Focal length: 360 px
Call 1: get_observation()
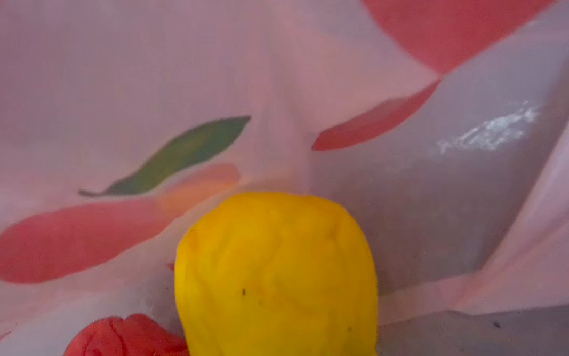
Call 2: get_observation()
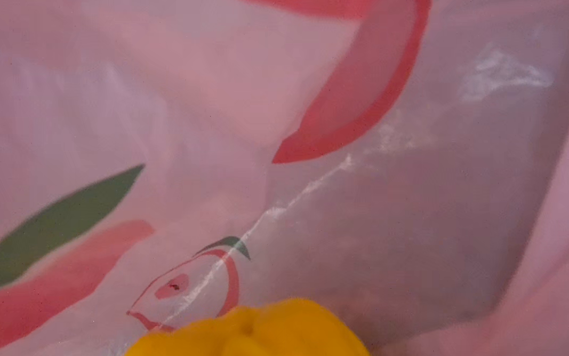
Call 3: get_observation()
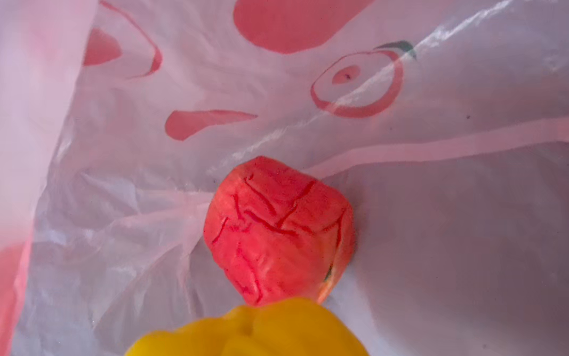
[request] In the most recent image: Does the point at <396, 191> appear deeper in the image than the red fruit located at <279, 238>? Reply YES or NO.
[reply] YES
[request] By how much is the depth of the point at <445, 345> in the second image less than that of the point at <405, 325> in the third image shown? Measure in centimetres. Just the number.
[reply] 7.6
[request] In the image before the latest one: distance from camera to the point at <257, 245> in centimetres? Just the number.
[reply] 13.5
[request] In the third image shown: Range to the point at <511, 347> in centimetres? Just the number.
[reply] 14.7
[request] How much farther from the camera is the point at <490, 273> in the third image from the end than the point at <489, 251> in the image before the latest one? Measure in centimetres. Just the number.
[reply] 3.3
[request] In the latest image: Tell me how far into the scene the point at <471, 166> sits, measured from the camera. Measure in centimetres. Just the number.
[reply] 17.0
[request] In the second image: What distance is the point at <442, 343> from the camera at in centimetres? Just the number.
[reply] 9.5
